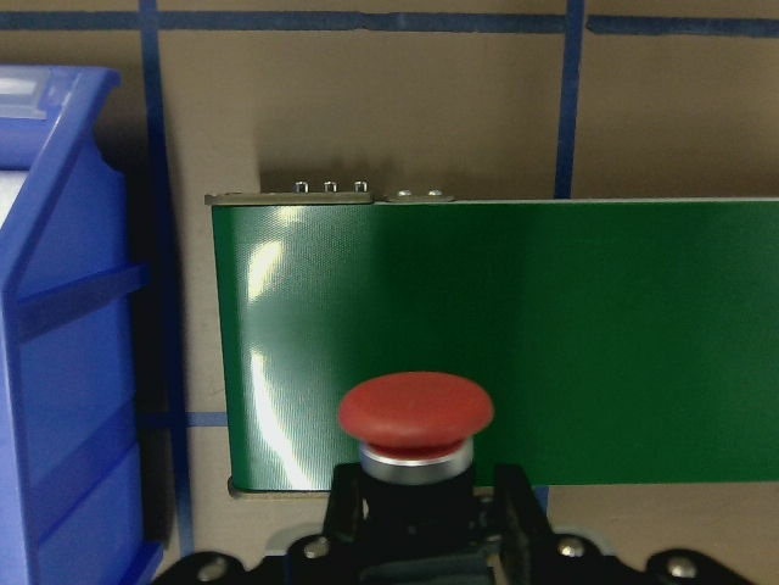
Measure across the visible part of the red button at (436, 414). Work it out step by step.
Physical size ≈ 4.3 cm
Edges: (340, 414), (492, 414)
Size in pixels = 492 - 340 = 152 px
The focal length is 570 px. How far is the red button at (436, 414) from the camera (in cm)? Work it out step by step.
Distance = focal length · physical size / size in pixels = 570 · 4.3 / 152 = 16.1 cm
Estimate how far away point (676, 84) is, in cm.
33.0
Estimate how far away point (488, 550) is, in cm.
13.8
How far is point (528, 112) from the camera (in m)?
0.333
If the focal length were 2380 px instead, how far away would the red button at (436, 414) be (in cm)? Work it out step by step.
Distance = focal length · physical size / size in pixels = 2380 · 4.3 / 152 = 67.3 cm
